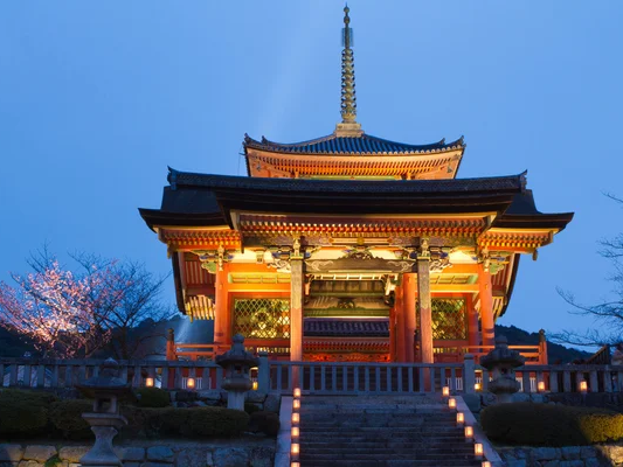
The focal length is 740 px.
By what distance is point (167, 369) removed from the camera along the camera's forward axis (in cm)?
1903

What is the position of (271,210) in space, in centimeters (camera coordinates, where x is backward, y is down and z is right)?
(-2197, -67, -117)

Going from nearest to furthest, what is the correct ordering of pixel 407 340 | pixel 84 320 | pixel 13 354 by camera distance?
pixel 407 340 < pixel 84 320 < pixel 13 354

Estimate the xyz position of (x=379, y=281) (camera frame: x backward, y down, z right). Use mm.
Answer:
(-27615, 1800, 2517)

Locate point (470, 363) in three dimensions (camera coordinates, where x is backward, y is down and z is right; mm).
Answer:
(-18641, 3267, 3985)

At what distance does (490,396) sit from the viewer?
1772 centimetres

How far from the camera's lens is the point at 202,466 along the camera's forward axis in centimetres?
1426

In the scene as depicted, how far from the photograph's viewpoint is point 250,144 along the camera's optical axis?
31.1 m

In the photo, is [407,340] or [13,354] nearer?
[407,340]

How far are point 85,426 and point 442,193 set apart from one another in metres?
12.0

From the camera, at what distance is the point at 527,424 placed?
14.9 metres

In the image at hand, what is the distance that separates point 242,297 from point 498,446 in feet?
44.5

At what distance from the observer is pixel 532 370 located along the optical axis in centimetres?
1860

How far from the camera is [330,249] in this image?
78.0 ft

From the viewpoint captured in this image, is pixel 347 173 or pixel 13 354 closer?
pixel 347 173

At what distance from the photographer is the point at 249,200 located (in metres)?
21.7

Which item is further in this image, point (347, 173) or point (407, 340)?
point (347, 173)

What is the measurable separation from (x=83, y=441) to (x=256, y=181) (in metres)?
10.2

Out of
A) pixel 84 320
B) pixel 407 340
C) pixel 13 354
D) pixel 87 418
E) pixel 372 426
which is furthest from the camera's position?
pixel 13 354

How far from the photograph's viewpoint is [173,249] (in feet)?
81.2

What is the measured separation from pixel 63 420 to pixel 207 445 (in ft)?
9.86

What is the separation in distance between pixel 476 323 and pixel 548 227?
4.87m

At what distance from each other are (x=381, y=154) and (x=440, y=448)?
1754cm
